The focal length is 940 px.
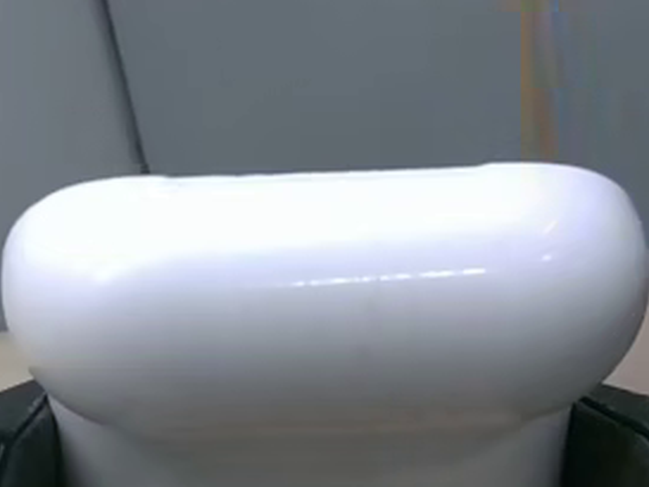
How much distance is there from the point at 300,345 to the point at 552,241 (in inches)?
0.82

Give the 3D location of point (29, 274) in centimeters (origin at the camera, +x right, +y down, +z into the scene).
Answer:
(-2.3, 0.2, 7.3)

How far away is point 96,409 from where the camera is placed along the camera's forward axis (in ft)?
0.244

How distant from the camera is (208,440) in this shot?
3.17 inches

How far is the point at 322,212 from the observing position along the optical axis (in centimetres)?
7.6

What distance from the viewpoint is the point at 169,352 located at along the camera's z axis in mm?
72

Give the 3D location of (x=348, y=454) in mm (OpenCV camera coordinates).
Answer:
(2, 19, 85)

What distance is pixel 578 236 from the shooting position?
0.247ft

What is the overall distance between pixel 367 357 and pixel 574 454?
0.030m

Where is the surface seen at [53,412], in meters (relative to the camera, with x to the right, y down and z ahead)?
(-0.025, 0.016, 0.084)

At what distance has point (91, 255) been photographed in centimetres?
7.2

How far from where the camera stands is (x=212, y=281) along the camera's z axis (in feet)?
0.237

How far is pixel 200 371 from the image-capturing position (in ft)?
0.237

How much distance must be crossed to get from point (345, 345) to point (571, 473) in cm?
3.2

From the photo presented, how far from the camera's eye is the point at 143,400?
7.3cm
